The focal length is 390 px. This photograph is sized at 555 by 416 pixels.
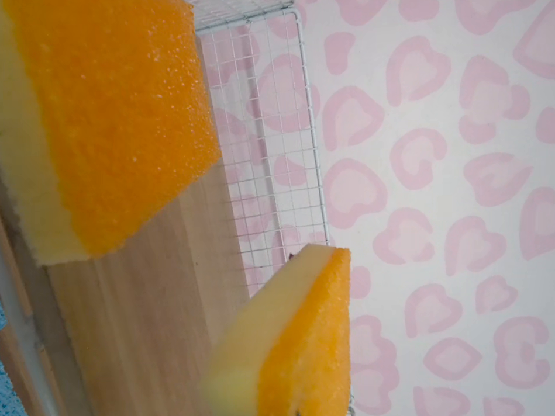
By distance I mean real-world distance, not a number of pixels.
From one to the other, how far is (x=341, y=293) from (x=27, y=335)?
92 millimetres

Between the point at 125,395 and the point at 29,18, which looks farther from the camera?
the point at 125,395

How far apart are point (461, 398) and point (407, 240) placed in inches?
7.52

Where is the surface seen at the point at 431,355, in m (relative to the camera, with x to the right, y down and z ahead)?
(0.177, 0.159, 0.456)

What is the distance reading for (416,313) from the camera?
0.449m

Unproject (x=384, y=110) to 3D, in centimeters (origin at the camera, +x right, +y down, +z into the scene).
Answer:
(10.9, -9.4, 40.6)

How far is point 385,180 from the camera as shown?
422 mm

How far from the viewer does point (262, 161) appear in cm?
43.1

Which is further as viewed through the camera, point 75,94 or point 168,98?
point 168,98

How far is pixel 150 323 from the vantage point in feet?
0.497

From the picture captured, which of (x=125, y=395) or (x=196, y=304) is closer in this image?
(x=125, y=395)

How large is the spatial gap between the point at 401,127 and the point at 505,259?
175 millimetres

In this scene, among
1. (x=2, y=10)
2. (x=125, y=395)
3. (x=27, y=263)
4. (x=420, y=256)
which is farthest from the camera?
(x=420, y=256)

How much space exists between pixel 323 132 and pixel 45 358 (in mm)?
349

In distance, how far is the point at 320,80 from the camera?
1.336 feet

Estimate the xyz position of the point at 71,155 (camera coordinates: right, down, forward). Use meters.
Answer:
(-0.048, -0.012, 0.091)

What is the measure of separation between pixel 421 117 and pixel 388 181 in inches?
2.70

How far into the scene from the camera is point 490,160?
40.6 centimetres

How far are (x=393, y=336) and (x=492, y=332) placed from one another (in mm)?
107

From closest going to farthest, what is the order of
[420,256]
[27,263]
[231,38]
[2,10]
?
1. [2,10]
2. [27,263]
3. [231,38]
4. [420,256]

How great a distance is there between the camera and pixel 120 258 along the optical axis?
13.6 cm

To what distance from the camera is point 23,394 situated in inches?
10.72

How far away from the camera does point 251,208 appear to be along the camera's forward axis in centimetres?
44.5
